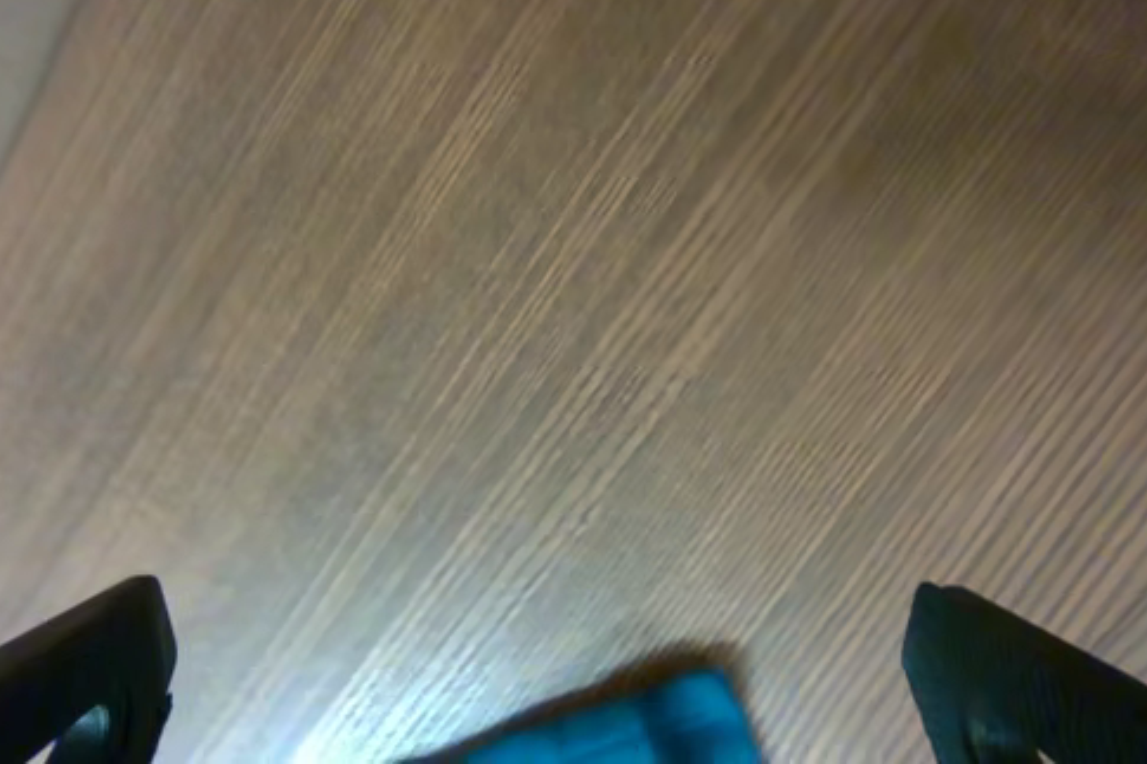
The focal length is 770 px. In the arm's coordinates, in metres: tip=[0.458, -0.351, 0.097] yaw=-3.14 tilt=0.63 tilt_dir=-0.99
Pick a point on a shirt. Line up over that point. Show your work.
Shirt: pixel (611, 724)
Spot straight below the gripper: (712, 510)
Offset right in the picture ≈ -0.027 m
Offset up in the picture ≈ -0.057 m
Picture right, in the arm's axes = (cos(yaw), sin(yaw)) = (cos(-3.14), sin(-3.14)) = (-1.000, -0.002)
Picture up, in the arm's axes = (-sin(yaw), cos(yaw)) = (0.002, -1.000)
Move = offset right × picture right + offset up × picture up = -0.027 × (-1.000, -0.002) + (-0.057) × (0.002, -1.000) = (0.027, 0.057) m
Target = tip + move = (0.458, -0.351) + (0.027, 0.057) = (0.485, -0.294) m
Length of the move = √(0.027² + 0.057²) = 0.063 m
Lined up before the move (within 0.02 m)? 0.063 ≥ 0.02, so no
